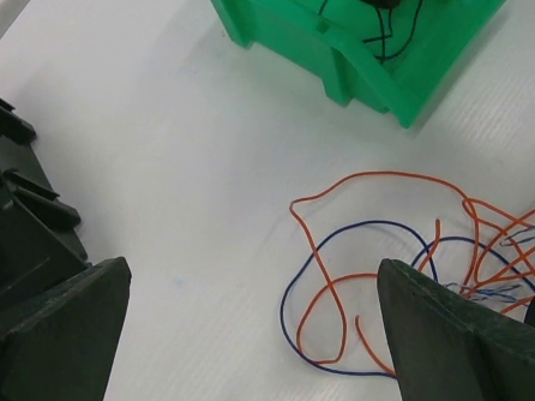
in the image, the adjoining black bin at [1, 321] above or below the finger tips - Below
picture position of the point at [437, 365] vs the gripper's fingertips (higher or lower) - Lower
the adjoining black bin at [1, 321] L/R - Left
